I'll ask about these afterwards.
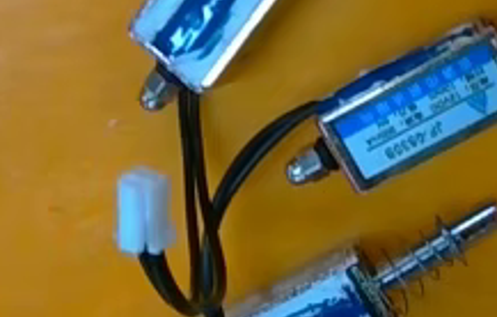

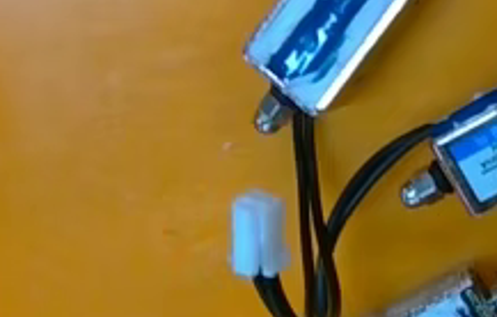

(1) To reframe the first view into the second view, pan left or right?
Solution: left
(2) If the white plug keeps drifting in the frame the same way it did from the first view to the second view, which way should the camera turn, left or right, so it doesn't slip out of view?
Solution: right
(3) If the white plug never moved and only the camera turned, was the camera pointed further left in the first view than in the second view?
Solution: no
